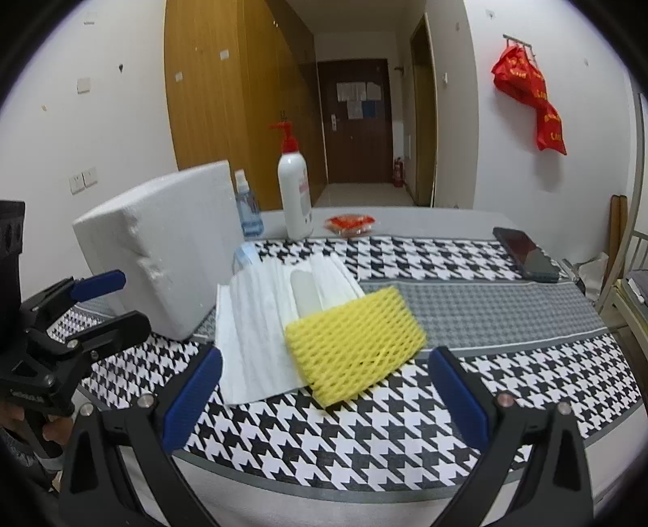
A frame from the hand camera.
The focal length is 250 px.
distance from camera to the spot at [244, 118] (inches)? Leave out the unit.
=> 47
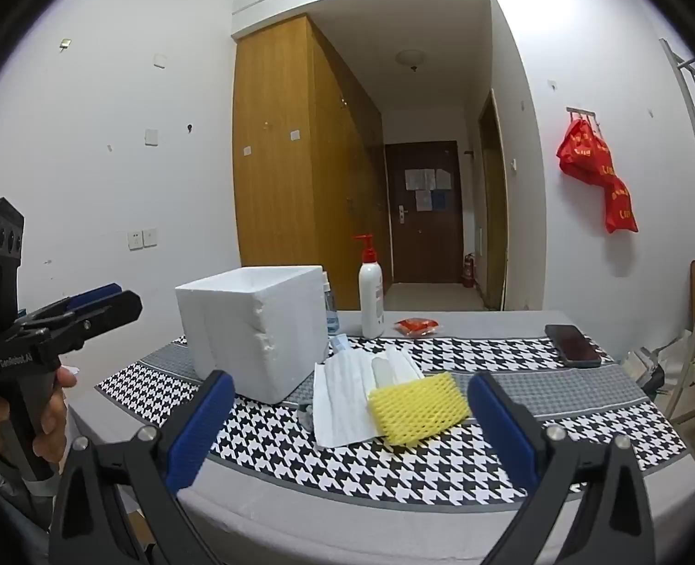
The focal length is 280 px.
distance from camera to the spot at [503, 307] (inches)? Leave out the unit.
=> 82
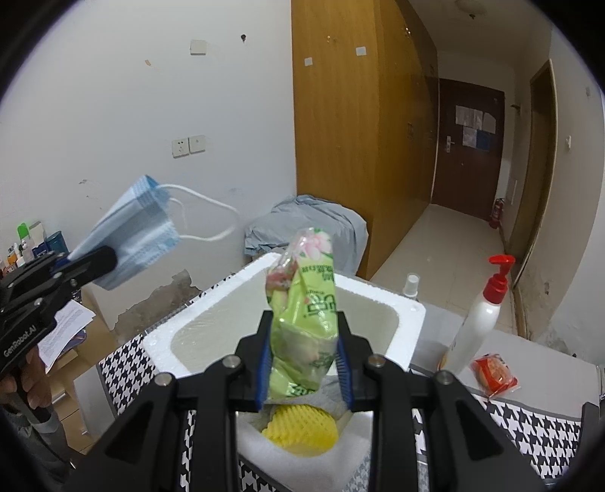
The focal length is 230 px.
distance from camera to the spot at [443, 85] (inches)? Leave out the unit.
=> 87
